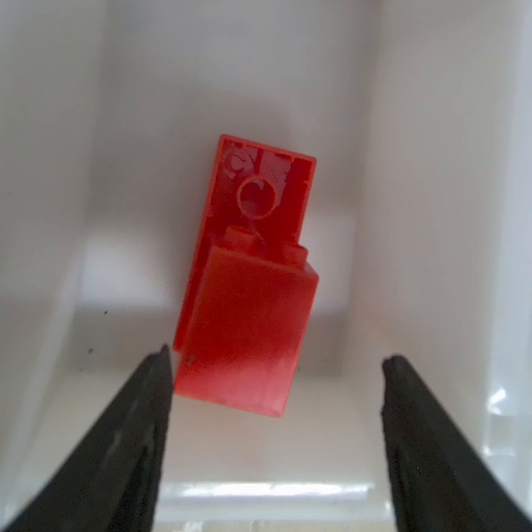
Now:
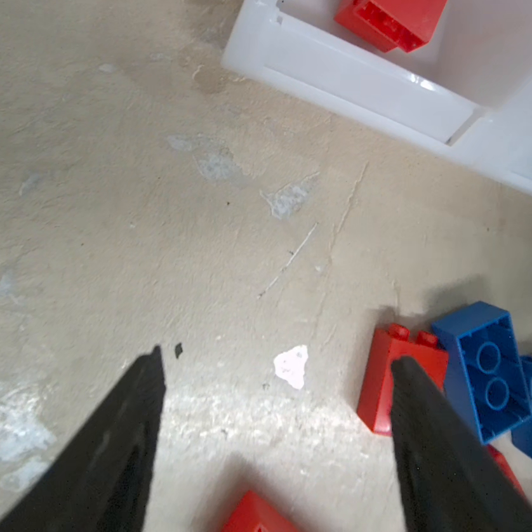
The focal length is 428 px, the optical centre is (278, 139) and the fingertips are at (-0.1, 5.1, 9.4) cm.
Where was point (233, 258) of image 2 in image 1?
out of view
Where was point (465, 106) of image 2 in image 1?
[355, 492]
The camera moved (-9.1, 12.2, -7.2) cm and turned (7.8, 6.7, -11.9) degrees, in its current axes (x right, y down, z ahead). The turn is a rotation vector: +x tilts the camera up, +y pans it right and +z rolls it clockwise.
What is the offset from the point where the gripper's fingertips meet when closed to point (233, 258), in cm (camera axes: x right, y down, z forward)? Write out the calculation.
In image 1: out of view, so can't triangulate
Depth by eye ≈ 19.2 cm
Right of the camera ≈ -2.0 cm
Down from the camera ≈ 5.0 cm
From the fingertips = (right, down, depth) − fingertips = (-2.0, 5.0, 19.2) − (-0.1, 5.1, 9.4) = (-1.9, -0.1, 9.8) cm
If I closed now, would that point be between the fingertips? no
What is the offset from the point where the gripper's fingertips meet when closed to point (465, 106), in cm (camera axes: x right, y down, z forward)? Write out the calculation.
In image 1: (355, 492)
Lens distortion: small
Corrected for the turn = (355, 492) rotated by (-7.8, -6.7, 11.9) degrees = (221, 605)
Shift in y = 605 − 106 = 499 px
Pixels from centre = 605 − 139 = 466 px
Depth = (focal length × move down − pixels from centre × move ahead) ÷ shift = (428 × 12.2 − 466 × (-7.2)) ÷ 499 = (5221.6 − (-3355.2)) ÷ 499 = 8576.8 ÷ 499 = 17.2 cm
Right of the camera ≈ 7.6 cm
Down from the camera ≈ -1.2 cm
From the fingertips = (right, down, depth) − fingertips = (7.6, -1.2, 17.2) − (-0.1, 5.1, 9.4) = (7.7, -6.3, 7.8) cm
If I closed now, would that point be between the fingertips? no
